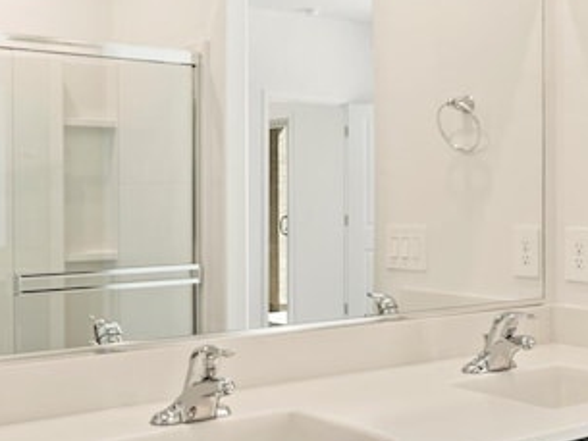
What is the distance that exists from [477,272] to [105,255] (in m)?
0.97

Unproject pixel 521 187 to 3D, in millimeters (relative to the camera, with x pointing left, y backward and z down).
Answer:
(-560, -2259, -82)

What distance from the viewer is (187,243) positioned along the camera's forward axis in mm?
1714

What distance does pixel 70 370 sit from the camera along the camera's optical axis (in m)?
1.55

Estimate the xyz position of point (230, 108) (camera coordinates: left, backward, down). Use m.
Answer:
(0.12, -1.77, -0.22)

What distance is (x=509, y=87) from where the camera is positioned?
7.37 feet

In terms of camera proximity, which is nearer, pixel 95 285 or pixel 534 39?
pixel 95 285

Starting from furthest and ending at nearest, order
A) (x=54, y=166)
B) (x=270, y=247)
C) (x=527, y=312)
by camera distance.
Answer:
(x=527, y=312)
(x=270, y=247)
(x=54, y=166)

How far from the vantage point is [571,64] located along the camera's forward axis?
2.27 m

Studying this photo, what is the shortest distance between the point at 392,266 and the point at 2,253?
88 centimetres

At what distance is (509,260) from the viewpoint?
88.5 inches

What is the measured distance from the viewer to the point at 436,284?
211cm

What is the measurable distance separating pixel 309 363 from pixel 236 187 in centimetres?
39

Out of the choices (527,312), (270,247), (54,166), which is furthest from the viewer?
(527,312)

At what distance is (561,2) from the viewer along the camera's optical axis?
2.29m

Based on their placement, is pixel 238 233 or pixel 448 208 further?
pixel 448 208

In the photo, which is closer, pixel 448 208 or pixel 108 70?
pixel 108 70

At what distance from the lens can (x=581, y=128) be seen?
7.38 ft

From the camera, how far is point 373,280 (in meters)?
1.99

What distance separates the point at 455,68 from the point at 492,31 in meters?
0.16

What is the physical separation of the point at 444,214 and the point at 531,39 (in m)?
0.52

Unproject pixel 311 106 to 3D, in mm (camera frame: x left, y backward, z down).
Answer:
(-36, -1893, -237)

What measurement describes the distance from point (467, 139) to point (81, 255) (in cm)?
101
